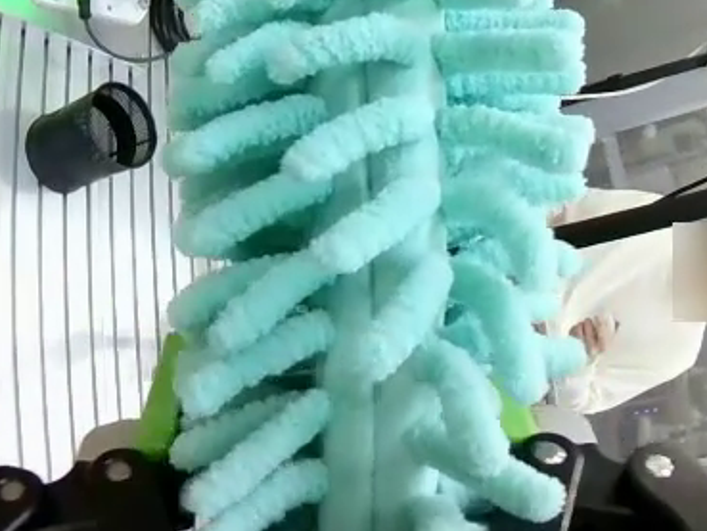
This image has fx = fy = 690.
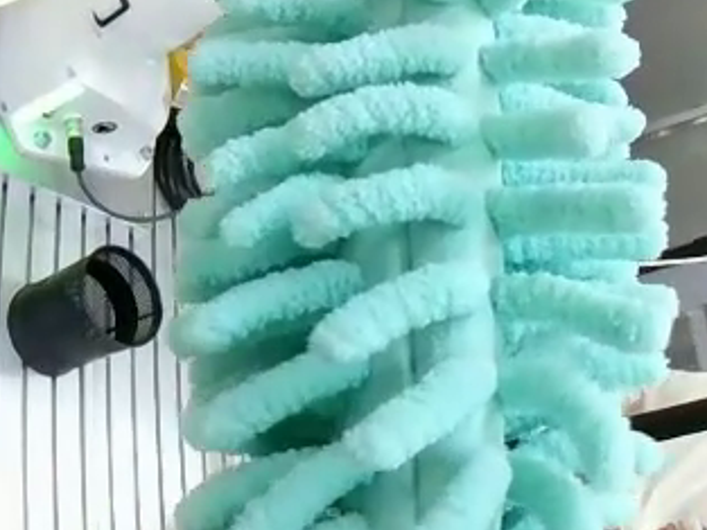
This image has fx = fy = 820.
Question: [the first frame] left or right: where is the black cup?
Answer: Left.

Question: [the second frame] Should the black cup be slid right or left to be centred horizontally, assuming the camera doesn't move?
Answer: Right.

